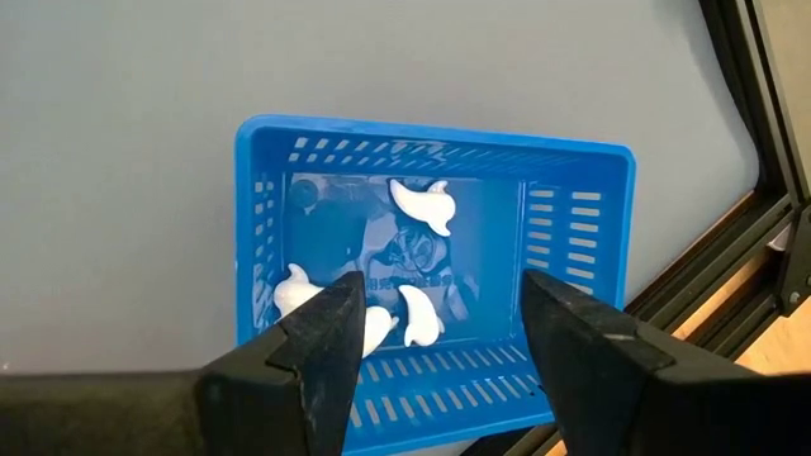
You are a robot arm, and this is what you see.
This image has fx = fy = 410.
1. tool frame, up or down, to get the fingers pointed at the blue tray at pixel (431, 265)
down
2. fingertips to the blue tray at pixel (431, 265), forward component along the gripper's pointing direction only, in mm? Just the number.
88
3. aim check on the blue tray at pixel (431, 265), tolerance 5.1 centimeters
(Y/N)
Y
